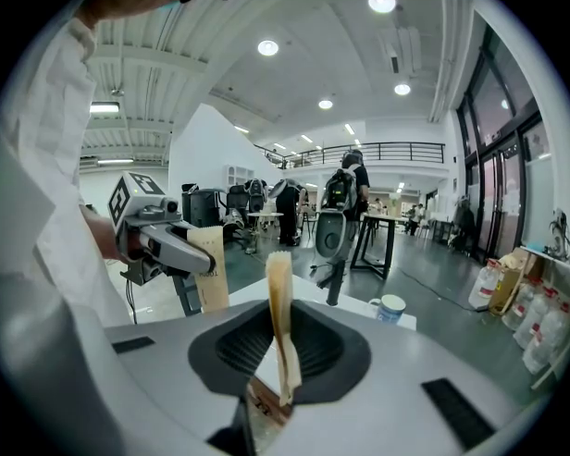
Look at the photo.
**Question:** Estimate depth: the point at [315, 119]. Answer in cm. Round it. Return JSON.
**Answer:** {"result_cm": 604}

**Question:** Estimate depth: the point at [227, 237]. Answer in cm. Round it. Return JSON.
**Answer:** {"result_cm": 264}

**Question:** Estimate depth: the point at [373, 166]. Answer in cm. Round it. Return JSON.
**Answer:** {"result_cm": 502}

**Question:** Estimate depth: the point at [231, 116]. Answer in cm. Round it. Return JSON.
**Answer:** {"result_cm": 650}

**Question:** Estimate depth: the point at [185, 177]. Answer in cm. Round it. Return JSON.
**Answer:** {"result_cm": 261}

